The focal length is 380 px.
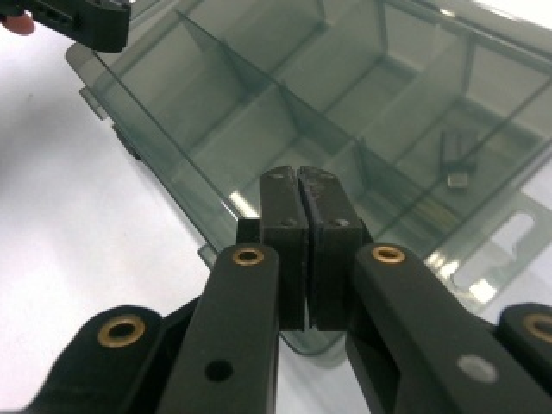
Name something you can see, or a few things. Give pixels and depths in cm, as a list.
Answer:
- box (352, 78): 19.8 cm

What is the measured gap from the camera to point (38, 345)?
20.4 centimetres

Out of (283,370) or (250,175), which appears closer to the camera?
(283,370)

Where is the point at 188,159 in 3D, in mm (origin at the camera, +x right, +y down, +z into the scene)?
(-37, -20, 160)

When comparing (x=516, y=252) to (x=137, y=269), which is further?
(x=137, y=269)

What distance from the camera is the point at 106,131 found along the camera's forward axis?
0.256 metres

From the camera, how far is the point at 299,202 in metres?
0.096

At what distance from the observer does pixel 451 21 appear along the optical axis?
0.152m

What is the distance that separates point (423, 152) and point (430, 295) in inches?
4.85

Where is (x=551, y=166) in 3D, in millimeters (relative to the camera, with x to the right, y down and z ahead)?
(113, -17, 155)

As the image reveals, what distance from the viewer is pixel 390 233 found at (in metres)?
0.164

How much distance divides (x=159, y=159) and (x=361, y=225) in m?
0.113

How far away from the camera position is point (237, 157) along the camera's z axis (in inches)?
6.97

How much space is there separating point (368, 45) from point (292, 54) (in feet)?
0.176

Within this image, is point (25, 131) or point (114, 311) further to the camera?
point (25, 131)

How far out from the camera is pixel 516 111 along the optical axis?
6.51 inches

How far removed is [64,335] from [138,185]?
0.092 metres

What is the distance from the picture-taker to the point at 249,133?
172 mm
